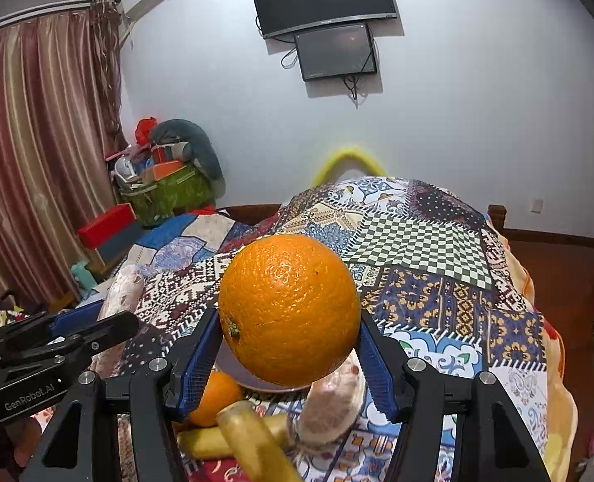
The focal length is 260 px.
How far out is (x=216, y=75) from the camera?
1.332 m

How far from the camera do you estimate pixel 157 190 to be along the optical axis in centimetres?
139.9

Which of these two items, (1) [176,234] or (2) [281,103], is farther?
(2) [281,103]

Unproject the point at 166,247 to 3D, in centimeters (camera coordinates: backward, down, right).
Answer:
(-93.4, 2.0, -52.0)

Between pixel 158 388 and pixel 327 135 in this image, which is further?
pixel 327 135

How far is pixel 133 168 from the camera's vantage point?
5.098 feet

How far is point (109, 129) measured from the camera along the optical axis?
148.5 cm

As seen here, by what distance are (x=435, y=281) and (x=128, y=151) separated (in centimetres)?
210.7

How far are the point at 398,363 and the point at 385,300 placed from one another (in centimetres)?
25.0

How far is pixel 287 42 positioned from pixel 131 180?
1.347m

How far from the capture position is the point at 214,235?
994mm

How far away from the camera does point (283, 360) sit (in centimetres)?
8.6

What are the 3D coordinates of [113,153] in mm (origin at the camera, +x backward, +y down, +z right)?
(-1558, -709, -1424)

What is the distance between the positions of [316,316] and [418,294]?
0.941 feet

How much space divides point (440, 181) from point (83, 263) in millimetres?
2272

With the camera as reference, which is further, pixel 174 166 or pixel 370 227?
pixel 174 166

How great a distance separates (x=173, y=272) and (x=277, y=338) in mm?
418

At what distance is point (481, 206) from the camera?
1.245 metres

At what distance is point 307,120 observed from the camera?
135.1cm

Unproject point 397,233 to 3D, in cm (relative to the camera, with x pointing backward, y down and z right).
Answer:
(-49.0, -1.6, 20.1)

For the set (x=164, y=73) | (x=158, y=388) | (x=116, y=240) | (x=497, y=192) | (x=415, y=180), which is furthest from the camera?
(x=164, y=73)

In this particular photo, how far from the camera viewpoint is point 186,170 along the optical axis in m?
1.553

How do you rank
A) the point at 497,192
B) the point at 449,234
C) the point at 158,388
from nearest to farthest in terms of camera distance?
1. the point at 158,388
2. the point at 449,234
3. the point at 497,192
